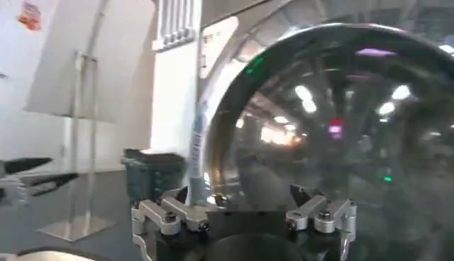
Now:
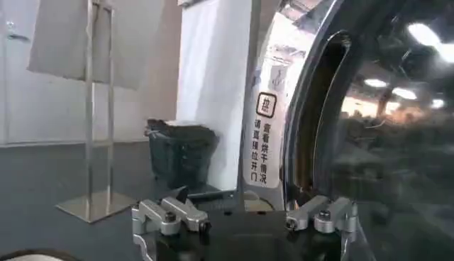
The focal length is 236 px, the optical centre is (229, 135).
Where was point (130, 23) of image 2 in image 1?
[112, 68]
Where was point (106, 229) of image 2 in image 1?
[87, 247]
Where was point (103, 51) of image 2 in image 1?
[88, 92]
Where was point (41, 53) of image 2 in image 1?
[36, 95]
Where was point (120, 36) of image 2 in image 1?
[104, 79]
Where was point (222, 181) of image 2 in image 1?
hidden
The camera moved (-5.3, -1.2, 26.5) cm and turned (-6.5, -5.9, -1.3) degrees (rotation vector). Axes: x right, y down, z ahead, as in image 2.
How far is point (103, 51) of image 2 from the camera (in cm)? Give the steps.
In image 1: (88, 92)
Lens distortion: small
Without the rotation = (88, 92) rotated by (6.5, 5.9, 1.3) degrees = (117, 64)
Shift in x = 117 - 103 = 14 px
Pixels from centre = 117 - 229 = -112 px
Depth = (focal length * move right - pixels from centre * move ahead) / shift = (236 * (-5.3) - (-112) * 26.5) / 14 = (-1250.8 - (-2968)) / 14 = 1717.2 / 14 = 122.7 cm
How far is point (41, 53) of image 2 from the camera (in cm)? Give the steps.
In image 1: (36, 95)
Lens distortion: small
Without the rotation = (36, 95) rotated by (6.5, 5.9, 1.3) degrees = (70, 67)
Shift in x = 70 - 41 = 29 px
Pixels from centre = 70 - 229 = -159 px
Depth = (focal length * move right - pixels from centre * move ahead) / shift = (236 * (-5.3) - (-159) * 26.5) / 29 = (-1250.8 - (-4213.5)) / 29 = 2962.7 / 29 = 102.2 cm
